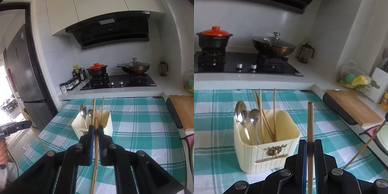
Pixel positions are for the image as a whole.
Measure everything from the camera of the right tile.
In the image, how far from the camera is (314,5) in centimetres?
117.7

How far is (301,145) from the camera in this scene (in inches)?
4.26

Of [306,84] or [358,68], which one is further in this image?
[358,68]

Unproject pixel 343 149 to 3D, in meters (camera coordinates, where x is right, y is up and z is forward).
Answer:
(0.210, -0.213, 0.526)

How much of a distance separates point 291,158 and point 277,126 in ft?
1.14

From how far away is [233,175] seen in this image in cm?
33.0

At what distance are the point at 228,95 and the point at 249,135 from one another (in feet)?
1.10

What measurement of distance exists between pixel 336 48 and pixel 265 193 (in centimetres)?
112.7

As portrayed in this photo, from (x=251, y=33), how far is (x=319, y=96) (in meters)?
0.78

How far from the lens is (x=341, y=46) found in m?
0.99

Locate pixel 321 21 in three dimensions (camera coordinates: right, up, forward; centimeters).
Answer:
(25.6, 70.6, 118.3)

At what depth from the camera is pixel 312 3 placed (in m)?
1.16

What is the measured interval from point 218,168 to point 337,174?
38.1cm

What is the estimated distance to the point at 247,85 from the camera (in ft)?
2.34

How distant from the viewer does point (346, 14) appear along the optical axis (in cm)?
92.1

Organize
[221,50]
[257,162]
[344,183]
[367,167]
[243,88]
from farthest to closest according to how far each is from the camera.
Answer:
1. [221,50]
2. [243,88]
3. [367,167]
4. [257,162]
5. [344,183]

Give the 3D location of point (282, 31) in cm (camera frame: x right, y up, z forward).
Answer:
(-8.7, 59.3, 121.5)

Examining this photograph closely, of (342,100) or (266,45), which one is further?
(266,45)

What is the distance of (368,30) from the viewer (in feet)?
3.12

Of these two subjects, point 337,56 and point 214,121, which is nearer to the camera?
point 214,121

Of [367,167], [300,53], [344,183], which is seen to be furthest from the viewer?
[300,53]

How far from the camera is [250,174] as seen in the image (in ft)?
1.15
